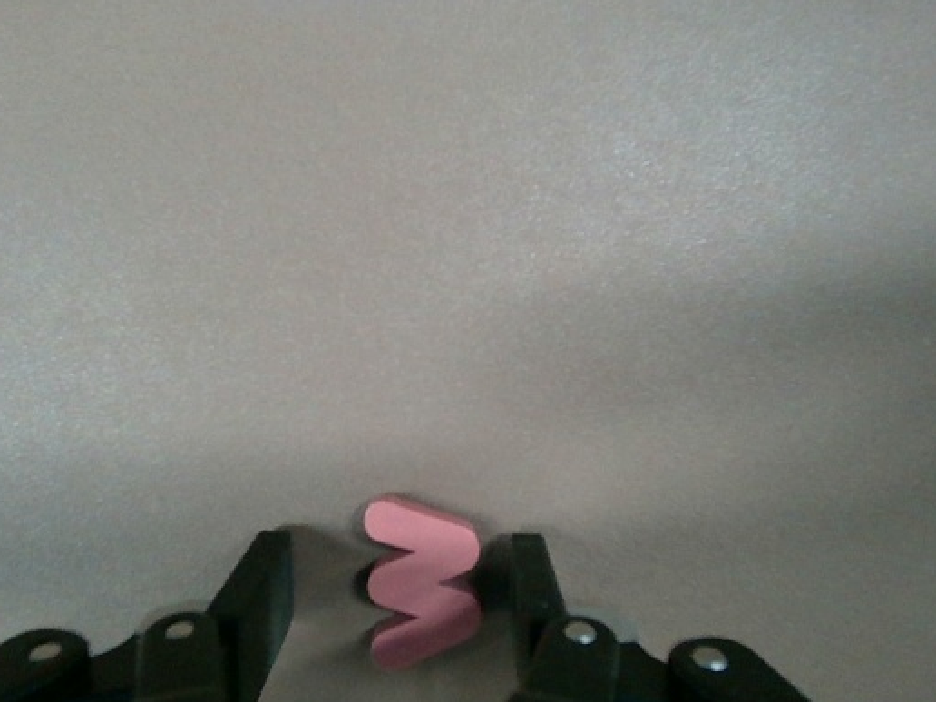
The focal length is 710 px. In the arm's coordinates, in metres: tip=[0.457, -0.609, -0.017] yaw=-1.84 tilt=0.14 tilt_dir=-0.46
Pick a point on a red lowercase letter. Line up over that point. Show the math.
Red lowercase letter: at (425, 604)
Spot straight below the gripper: (400, 589)
Offset right in the picture ~ 0.007 m
Offset up in the picture ~ 0.002 m
Picture right, in the arm's axes = (cos(yaw), sin(yaw)) = (cos(-1.84), sin(-1.84)) = (-0.266, -0.964)
Picture up, in the arm's axes = (-sin(yaw), cos(yaw)) = (0.964, -0.266)
Move = offset right * picture right + offset up * picture up = 0.007 * (-0.266, -0.964) + 0.002 * (0.964, -0.266) = (0.000, -0.007) m
Target = tip + move = (0.457, -0.609) + (0.000, -0.007) = (0.457, -0.616) m
Distance to move = sqrt(0.000**2 + (-0.007)**2) = 0.007 m
Lined up before moving (within 0.02 m)? 0.007 < 0.02, so yes
